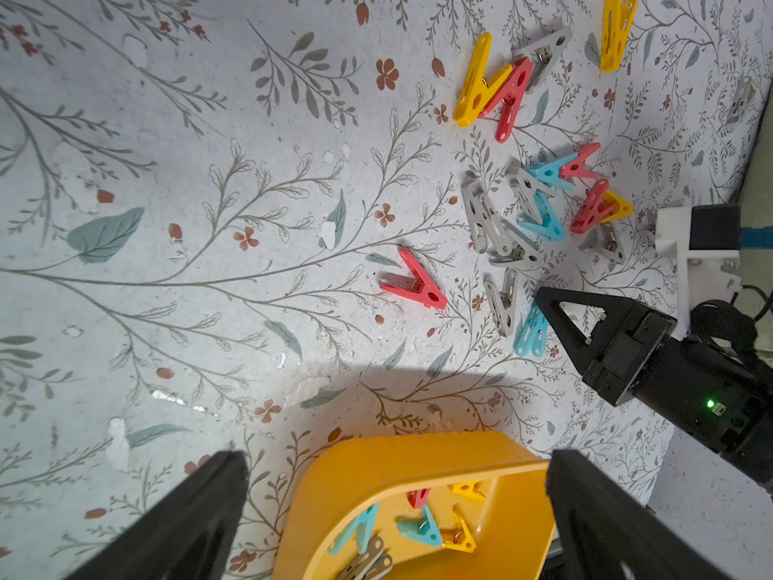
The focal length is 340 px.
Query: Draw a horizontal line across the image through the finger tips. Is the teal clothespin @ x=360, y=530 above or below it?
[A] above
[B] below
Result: B
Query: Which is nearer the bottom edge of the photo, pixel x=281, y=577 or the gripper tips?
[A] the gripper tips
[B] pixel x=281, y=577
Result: B
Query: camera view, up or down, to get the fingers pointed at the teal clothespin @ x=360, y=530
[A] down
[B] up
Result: A
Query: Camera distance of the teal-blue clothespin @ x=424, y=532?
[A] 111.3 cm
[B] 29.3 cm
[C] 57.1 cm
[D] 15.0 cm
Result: B
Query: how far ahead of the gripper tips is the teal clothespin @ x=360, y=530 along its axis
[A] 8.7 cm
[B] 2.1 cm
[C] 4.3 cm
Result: A
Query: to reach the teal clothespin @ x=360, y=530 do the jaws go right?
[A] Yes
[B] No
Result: B
